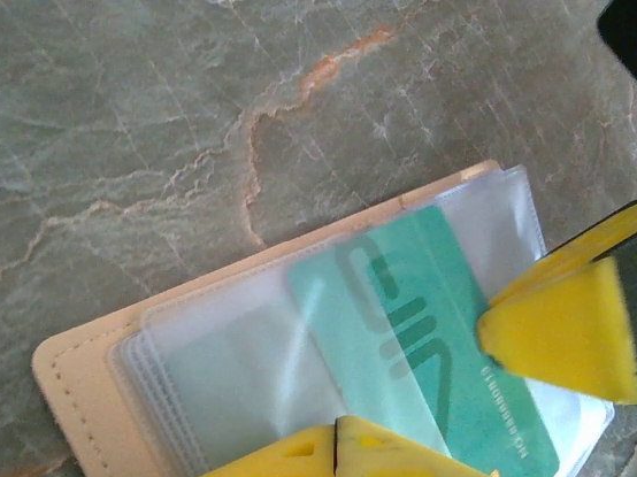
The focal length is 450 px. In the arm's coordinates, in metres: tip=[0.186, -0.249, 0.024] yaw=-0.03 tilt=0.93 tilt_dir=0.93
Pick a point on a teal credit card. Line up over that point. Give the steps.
Teal credit card: pixel (436, 345)
Where the gripper would land: (302, 439)
Error right in the picture ≈ 0.034 m
Error up in the picture ≈ 0.022 m
Picture right, in the arm's axes = (cos(yaw), sin(yaw)) = (cos(-0.03), sin(-0.03)) = (1.000, -0.030)
Picture up, in the arm's axes = (-sin(yaw), cos(yaw)) = (0.030, 1.000)
Move = error right · picture right + error up · picture up = 0.034 · (1.000, -0.030) + 0.022 · (0.030, 1.000) = (0.035, 0.021) m
Target = tip + move = (0.186, -0.249) + (0.035, 0.021) = (0.221, -0.228) m
Distance to move = √(0.035² + 0.021²) = 0.041 m
Already lined up (within 0.02 m)? 0.041 ≥ 0.02, so no
